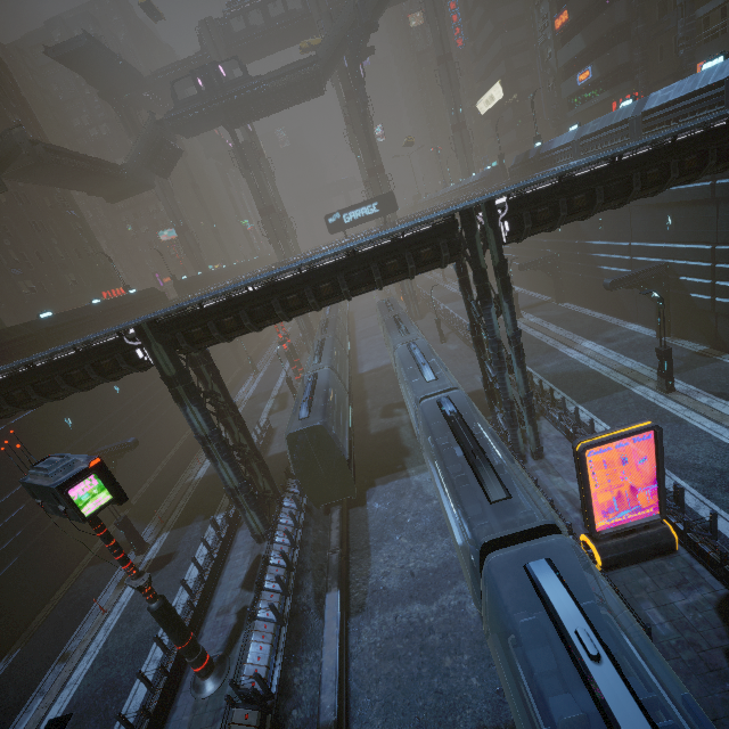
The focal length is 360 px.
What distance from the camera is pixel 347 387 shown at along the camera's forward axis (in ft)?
93.4

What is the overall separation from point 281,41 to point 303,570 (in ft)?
230

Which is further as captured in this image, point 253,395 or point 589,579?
point 253,395

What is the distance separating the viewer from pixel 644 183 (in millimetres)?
13172

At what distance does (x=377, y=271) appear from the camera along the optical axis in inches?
539

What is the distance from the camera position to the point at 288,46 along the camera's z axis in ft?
186

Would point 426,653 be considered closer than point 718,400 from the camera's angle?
Yes

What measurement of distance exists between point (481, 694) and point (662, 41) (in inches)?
1874

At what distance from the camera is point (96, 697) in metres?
13.8

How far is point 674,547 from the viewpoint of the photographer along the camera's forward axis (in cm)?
1163

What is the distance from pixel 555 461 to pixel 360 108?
4657 centimetres

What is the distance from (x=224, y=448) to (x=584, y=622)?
14378mm

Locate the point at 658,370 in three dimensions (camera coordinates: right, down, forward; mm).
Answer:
(15146, 322, 18750)

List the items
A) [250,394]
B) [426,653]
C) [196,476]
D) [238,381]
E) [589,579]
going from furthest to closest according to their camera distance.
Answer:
[238,381] > [250,394] > [196,476] > [426,653] > [589,579]

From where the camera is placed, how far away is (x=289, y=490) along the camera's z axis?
20688 millimetres

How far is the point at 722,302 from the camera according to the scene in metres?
19.4

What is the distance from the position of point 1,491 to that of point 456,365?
29.7 meters

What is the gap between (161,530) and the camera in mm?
22406

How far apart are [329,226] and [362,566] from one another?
1294 inches

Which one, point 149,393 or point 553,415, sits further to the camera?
point 149,393

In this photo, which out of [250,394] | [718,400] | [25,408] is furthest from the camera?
[250,394]

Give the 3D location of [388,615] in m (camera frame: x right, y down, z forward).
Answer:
(0.95, 9.73, 14.12)

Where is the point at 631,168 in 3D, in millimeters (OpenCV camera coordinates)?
(9424, -6932, 12859)
